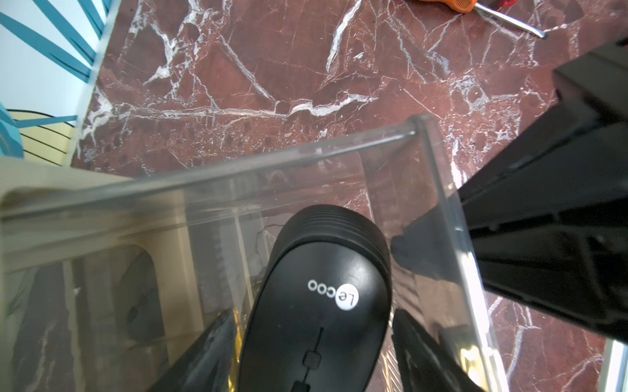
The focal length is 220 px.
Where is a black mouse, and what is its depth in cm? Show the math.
Pixel: (312, 294)
Opposite edges: (259, 292), (387, 322)
Apparent span = √((387 - 259)² + (322 - 292)²) = 131 px
True span ≈ 5.6 cm
Depth = focal length · true span / apparent span = 220 · 5.6 / 131 = 9.4 cm
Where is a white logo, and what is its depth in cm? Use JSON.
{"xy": [350, 290], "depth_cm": 9.1}
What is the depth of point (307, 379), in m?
0.09
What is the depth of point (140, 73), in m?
0.31
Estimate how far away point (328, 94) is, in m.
0.29
